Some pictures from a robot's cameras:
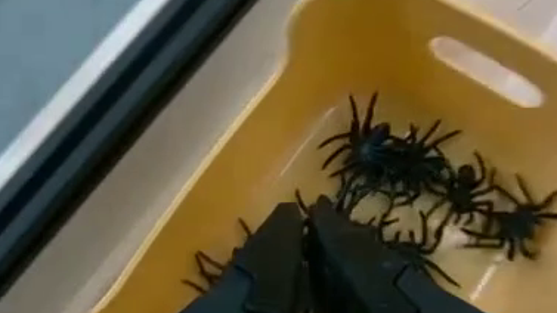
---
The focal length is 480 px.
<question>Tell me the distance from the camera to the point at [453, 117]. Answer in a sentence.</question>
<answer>The point at [453, 117] has a depth from the camera of 6.4 inches.</answer>
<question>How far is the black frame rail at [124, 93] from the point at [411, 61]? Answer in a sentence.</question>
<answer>The estimated distance from the point at [411, 61] to the black frame rail at [124, 93] is 4.0 inches.</answer>
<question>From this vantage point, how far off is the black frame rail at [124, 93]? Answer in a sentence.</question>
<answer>The z-distance from the camera to the black frame rail at [124, 93] is 6.8 inches.</answer>
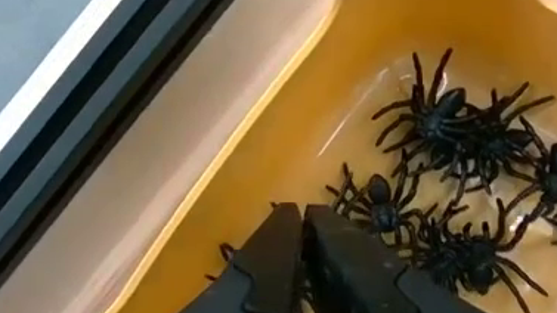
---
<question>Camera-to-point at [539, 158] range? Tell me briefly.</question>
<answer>The depth of the point at [539, 158] is 5.1 inches.</answer>
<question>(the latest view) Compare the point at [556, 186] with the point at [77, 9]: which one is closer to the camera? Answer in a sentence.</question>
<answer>Of the point at [556, 186] and the point at [77, 9], the one in front from the camera's view is the point at [556, 186].</answer>
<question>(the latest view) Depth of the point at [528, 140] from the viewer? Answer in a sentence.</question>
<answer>The z-distance from the camera to the point at [528, 140] is 5.1 inches.</answer>
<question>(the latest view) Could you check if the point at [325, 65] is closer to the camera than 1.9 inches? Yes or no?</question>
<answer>No</answer>
